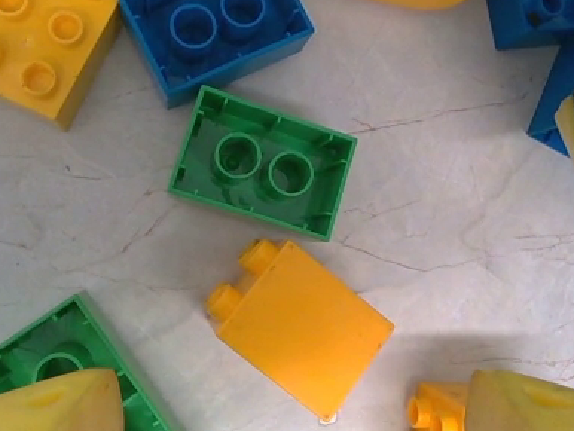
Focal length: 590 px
[request] How far do the fingertips need to slide left or right to match up with the small green brick? A rough figure will do. Say it as you would aloud.
[reply] Eight millimetres left
[request] How much approach distance remains between the fingertips and the small green brick? A rough figure will do. Say it as you would aloud.
[reply] Ninety-four millimetres
